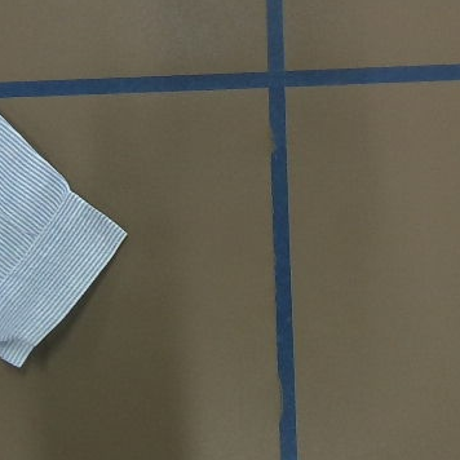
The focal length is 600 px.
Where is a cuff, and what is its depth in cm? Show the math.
Pixel: (75, 246)
Endpoints: (18, 262), (74, 304)
Span in pixels = sqrt((74 - 18)^2 + (304 - 262)^2) = 70 px
True span ≈ 4.5 cm
Depth = focal length * true span / span in pixels = 600 * 4.5 / 70 = 38.6 cm
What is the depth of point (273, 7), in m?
0.372
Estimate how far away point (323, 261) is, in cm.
36.0
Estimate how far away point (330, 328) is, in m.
0.357
